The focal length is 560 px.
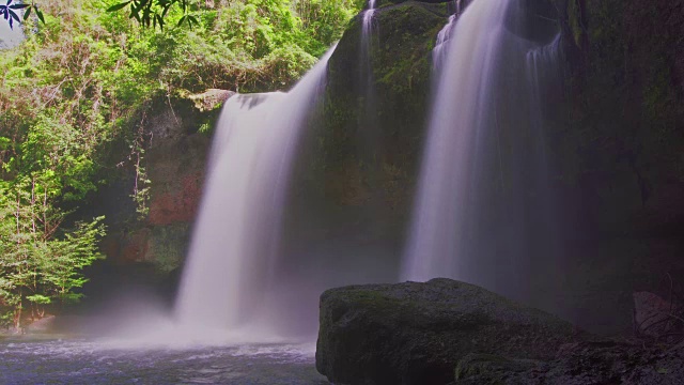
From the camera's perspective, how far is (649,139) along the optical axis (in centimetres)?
758

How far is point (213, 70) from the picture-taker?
14945 millimetres

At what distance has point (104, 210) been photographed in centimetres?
1511

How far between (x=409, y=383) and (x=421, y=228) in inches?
198

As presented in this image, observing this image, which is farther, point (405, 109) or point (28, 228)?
point (28, 228)

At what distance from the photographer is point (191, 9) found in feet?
55.1

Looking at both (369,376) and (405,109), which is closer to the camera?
(369,376)

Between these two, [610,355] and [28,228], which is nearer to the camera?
[610,355]

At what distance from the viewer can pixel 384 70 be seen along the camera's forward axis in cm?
1041

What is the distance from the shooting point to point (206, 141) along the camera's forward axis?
13.9 m

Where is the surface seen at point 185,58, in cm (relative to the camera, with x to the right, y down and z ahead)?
(-401, -343, 1431)

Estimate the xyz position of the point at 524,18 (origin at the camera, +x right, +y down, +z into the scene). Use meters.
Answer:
(2.97, -2.83, 9.12)

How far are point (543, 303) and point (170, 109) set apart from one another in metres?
10.1

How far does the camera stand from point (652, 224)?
27.4ft

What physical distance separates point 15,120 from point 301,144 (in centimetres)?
972

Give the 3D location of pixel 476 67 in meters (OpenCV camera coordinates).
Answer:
(2.16, -2.01, 9.01)

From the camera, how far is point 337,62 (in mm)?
11000

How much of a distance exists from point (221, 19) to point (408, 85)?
8.61 m

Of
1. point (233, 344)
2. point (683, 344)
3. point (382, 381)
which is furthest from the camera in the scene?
point (233, 344)

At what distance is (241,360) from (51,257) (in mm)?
8161

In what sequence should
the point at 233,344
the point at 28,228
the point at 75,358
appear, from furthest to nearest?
1. the point at 28,228
2. the point at 233,344
3. the point at 75,358

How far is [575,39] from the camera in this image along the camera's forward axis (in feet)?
26.2

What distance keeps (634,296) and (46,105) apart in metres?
15.3
